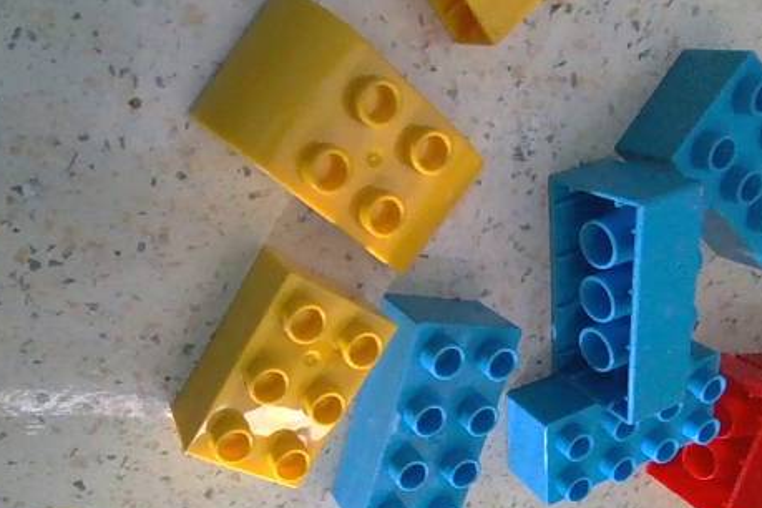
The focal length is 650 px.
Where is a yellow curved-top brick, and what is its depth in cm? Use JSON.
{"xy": [337, 125], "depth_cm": 12.7}
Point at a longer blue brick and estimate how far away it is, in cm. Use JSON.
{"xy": [429, 415], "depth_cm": 16.2}
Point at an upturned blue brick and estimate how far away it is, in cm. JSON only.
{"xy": [620, 291], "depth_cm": 16.5}
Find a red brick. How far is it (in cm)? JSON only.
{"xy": [761, 440], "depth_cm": 19.6}
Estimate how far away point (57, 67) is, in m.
0.12
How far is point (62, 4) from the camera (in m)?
0.12
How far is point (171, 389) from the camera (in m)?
0.16
